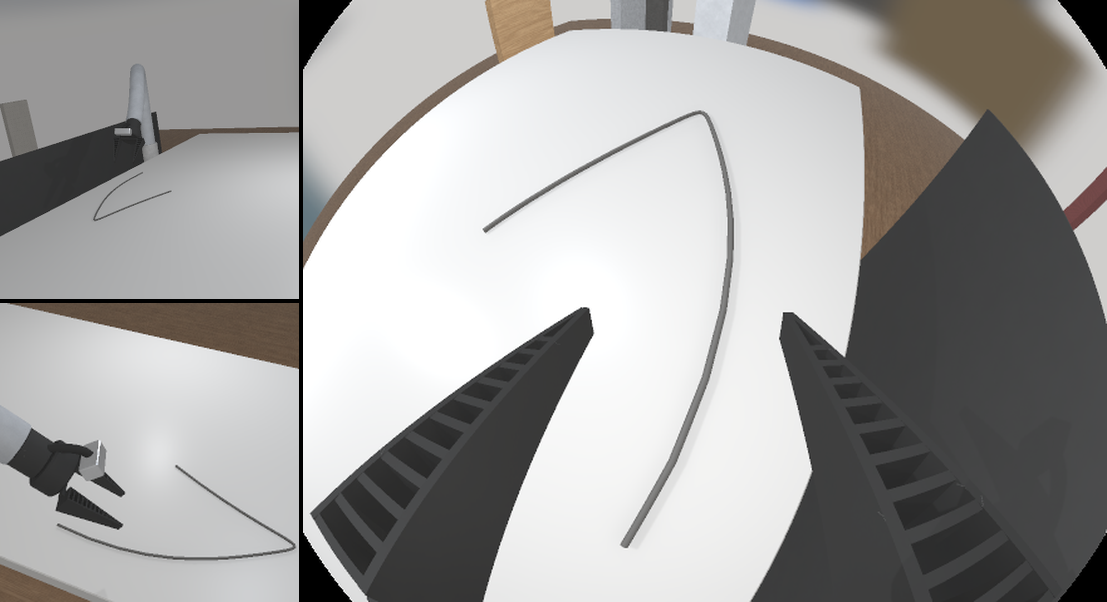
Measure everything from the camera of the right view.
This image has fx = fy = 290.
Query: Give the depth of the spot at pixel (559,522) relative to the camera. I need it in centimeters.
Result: 13.1 centimeters
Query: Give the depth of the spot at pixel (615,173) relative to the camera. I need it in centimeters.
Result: 25.4 centimeters
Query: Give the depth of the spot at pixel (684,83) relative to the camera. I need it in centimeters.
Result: 35.9 centimeters
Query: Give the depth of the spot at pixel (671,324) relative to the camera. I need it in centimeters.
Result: 19.7 centimeters
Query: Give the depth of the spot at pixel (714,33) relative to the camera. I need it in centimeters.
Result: 124.3 centimeters
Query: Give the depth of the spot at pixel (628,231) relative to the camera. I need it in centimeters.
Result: 22.6 centimeters
